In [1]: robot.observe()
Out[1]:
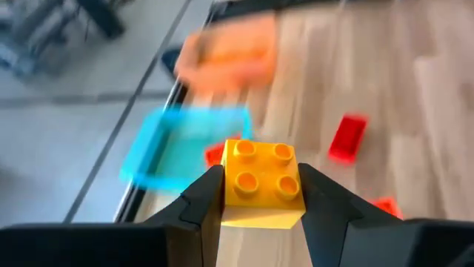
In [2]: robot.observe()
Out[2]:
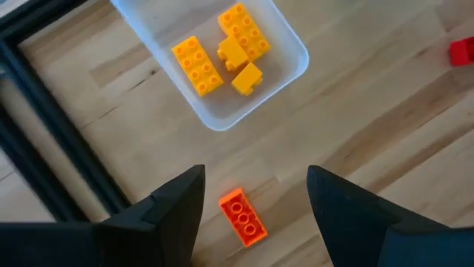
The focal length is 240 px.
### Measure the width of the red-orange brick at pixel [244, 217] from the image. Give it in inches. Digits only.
1.3

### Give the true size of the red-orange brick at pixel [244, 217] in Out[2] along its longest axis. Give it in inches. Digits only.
2.8

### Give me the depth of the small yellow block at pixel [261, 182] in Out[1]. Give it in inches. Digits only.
3.6

